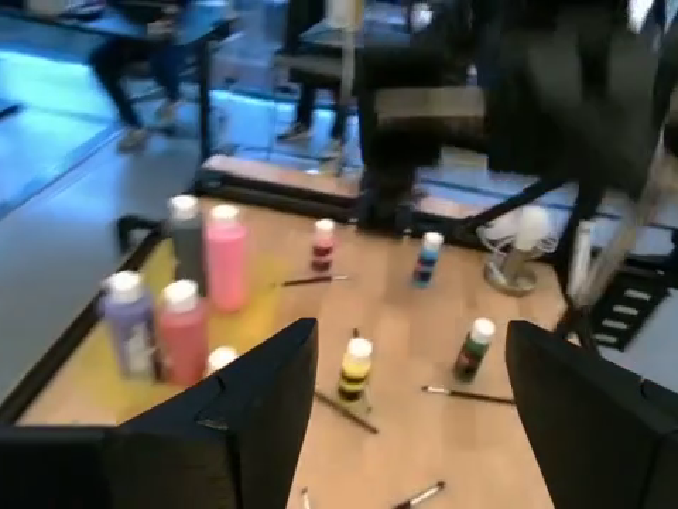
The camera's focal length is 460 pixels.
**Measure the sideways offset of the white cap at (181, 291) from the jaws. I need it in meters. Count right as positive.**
-0.20

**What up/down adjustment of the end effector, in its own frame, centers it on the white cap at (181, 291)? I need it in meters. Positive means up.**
-0.13

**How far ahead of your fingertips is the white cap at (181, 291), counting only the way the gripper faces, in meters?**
0.33

